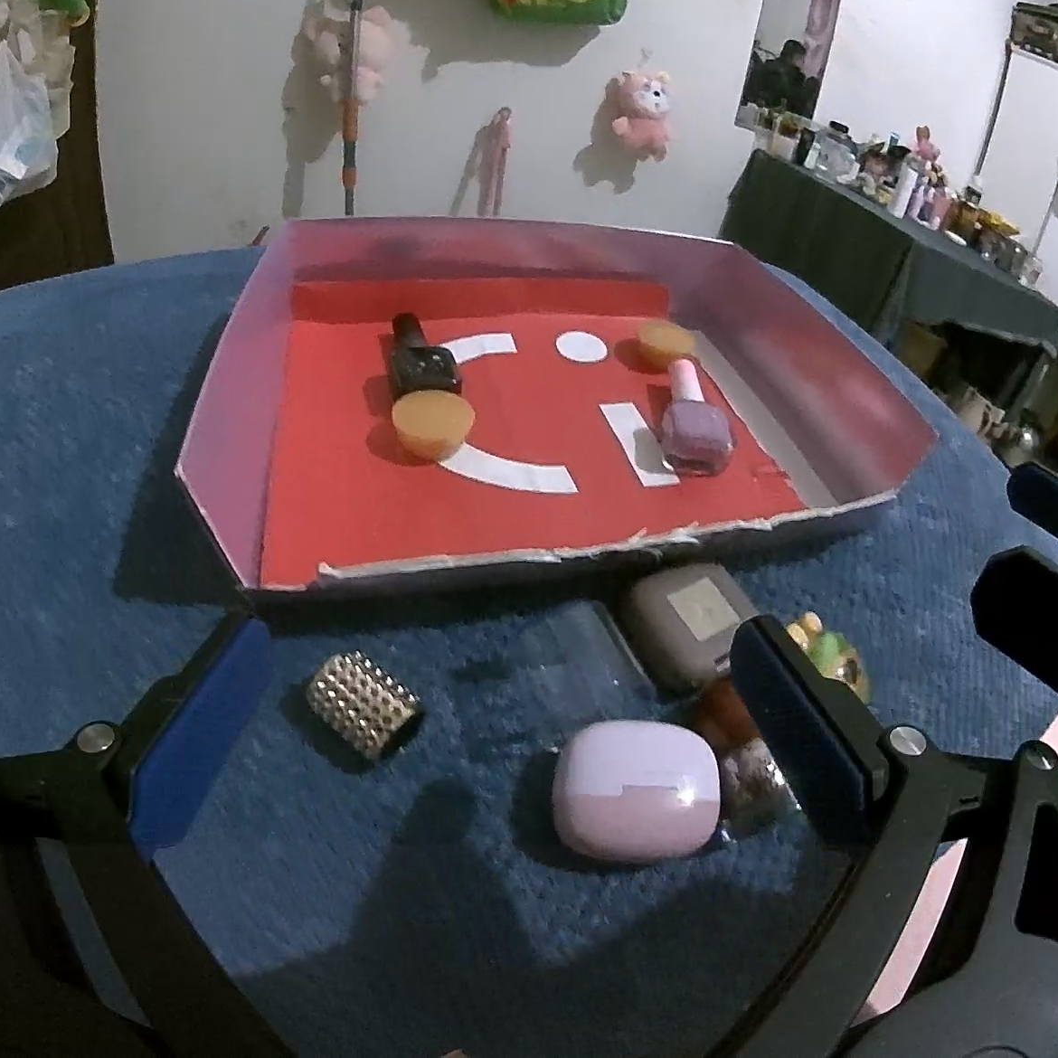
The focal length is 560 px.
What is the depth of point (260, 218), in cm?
128.5
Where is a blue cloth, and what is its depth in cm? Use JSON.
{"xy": [390, 925], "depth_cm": 11.5}
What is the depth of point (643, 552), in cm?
18.7
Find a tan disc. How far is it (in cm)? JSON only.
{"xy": [435, 423], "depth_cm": 25.1}
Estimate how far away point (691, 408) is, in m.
0.273
